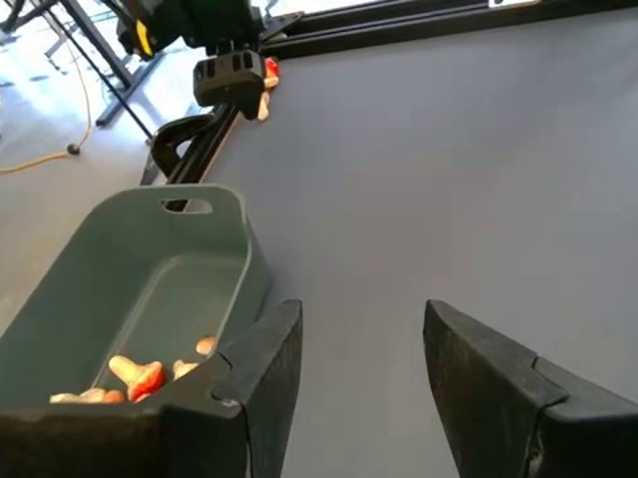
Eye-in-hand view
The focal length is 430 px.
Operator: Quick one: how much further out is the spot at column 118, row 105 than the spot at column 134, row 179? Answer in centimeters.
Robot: 50.5 cm
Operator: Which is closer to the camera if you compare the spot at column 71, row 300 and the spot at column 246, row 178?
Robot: The spot at column 71, row 300
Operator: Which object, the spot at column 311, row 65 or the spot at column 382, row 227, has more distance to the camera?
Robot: The spot at column 311, row 65
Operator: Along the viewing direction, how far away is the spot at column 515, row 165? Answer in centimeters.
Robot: 32.5 cm
